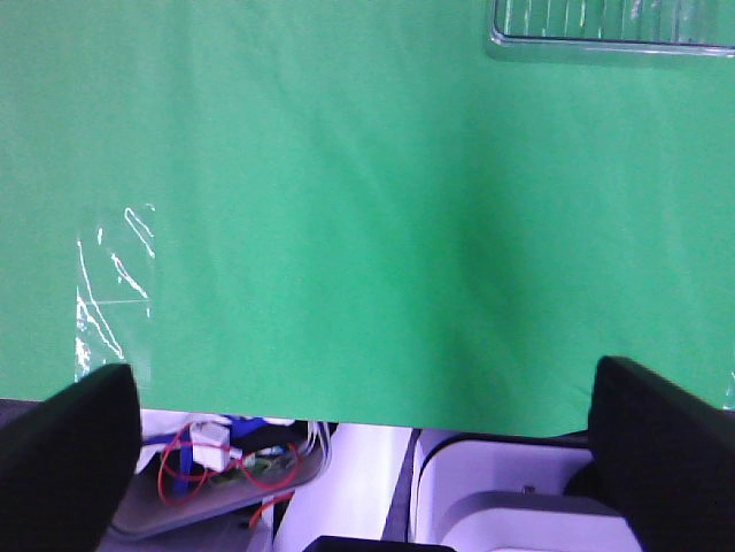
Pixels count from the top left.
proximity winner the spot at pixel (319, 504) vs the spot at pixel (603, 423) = spot at pixel (603, 423)
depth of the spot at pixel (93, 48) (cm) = 35
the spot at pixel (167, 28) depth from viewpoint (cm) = 35
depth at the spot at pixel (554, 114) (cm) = 35
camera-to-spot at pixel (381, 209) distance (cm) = 35
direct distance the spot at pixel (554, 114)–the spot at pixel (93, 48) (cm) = 29
